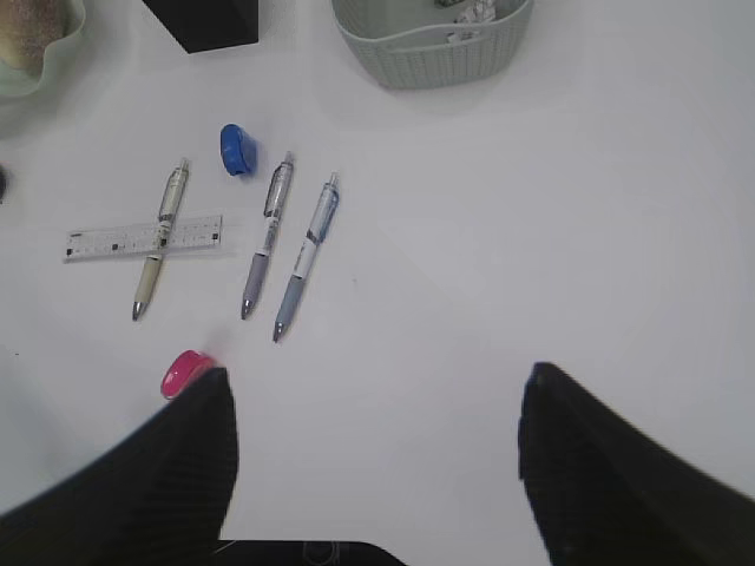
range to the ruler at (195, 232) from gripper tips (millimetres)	423
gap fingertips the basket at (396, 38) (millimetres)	341
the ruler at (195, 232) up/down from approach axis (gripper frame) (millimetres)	down 116
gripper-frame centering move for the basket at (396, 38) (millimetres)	right 22; up 46
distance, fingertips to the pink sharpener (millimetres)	366
